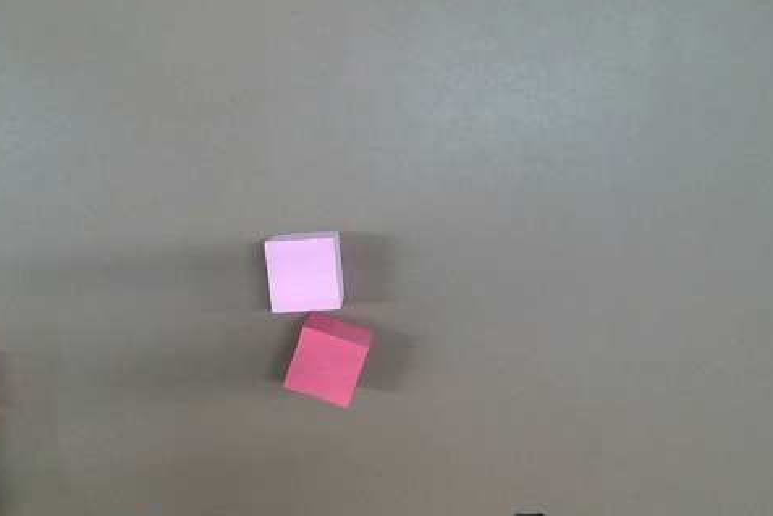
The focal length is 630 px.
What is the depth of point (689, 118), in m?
0.544
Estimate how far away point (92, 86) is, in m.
0.560
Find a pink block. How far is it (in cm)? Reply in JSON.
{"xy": [301, 270], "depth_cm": 52.5}
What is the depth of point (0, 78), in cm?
56.2
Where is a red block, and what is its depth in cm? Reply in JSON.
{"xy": [325, 358], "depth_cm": 54.7}
